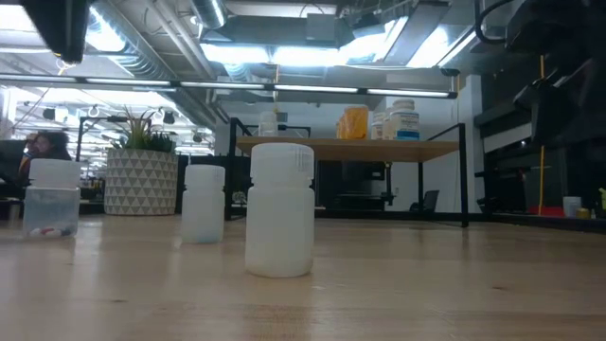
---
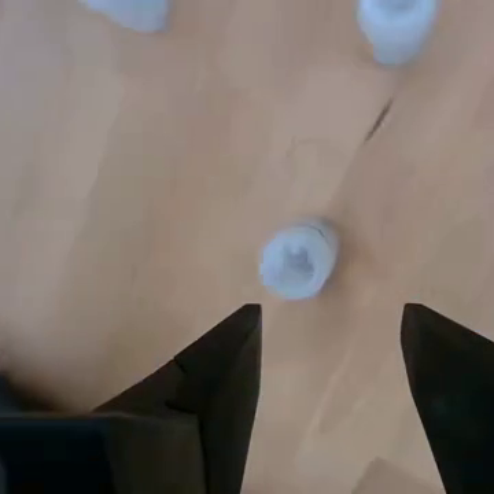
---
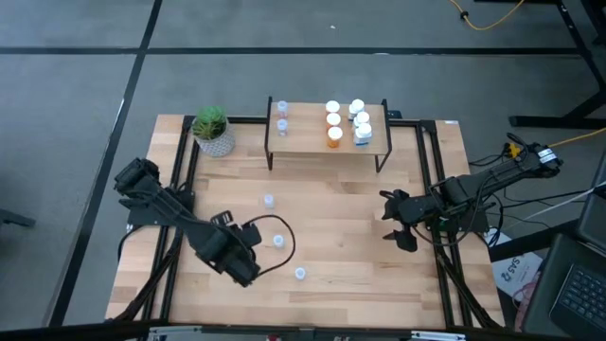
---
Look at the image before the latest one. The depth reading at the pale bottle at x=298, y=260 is 20.3 centimeters.
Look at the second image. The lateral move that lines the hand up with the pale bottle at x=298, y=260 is 0.6 centimeters to the left.
